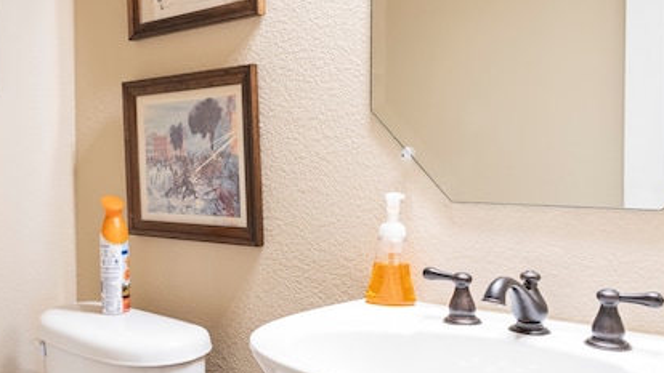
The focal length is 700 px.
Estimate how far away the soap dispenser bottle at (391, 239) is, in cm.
113.1
